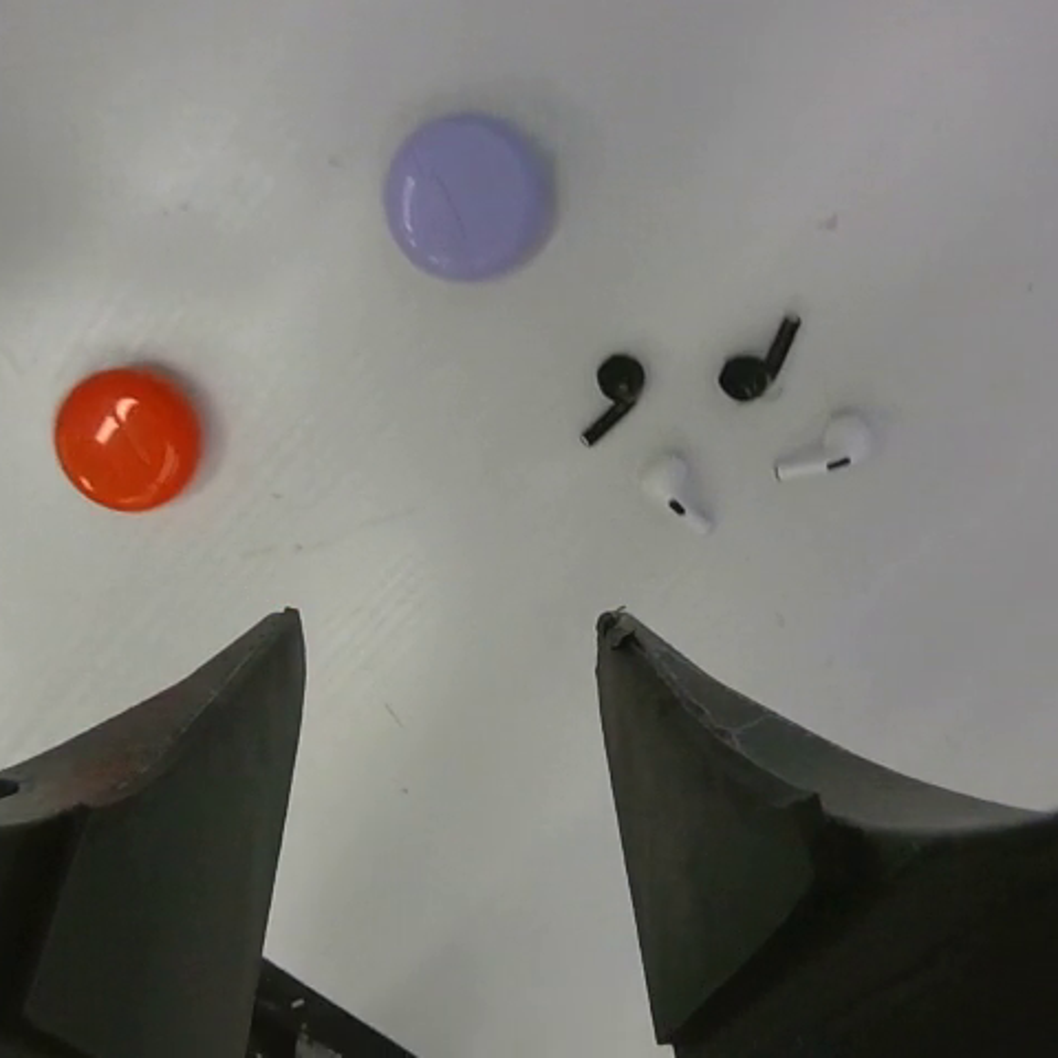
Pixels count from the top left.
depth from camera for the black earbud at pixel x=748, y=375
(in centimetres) 28.3
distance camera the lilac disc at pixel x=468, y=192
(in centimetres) 25.7
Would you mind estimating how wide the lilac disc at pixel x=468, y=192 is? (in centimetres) 5.1
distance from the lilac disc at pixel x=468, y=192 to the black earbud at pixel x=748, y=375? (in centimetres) 10.9
